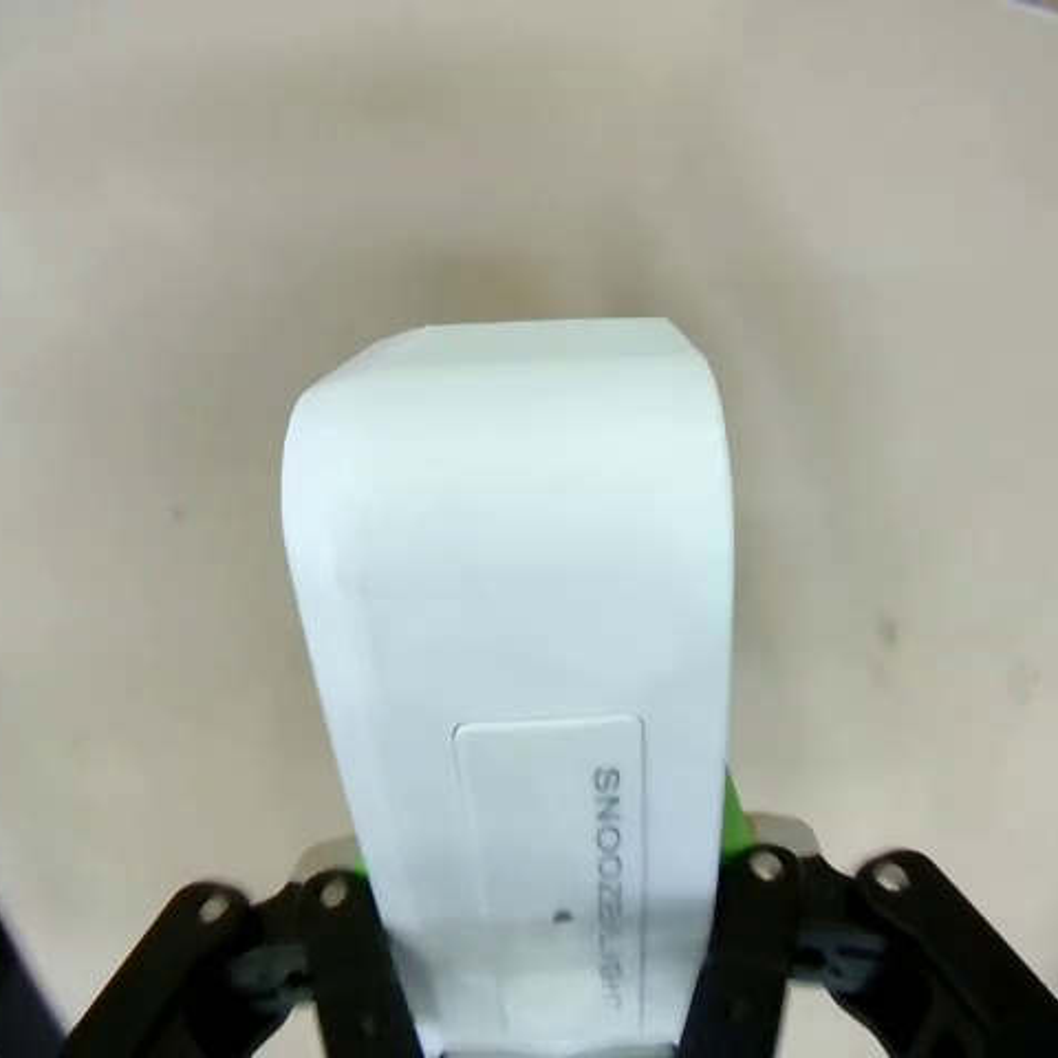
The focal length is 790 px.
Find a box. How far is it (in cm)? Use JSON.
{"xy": [508, 664], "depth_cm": 8.4}
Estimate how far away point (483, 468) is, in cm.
7.7
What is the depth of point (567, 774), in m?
0.089
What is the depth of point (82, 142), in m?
0.158
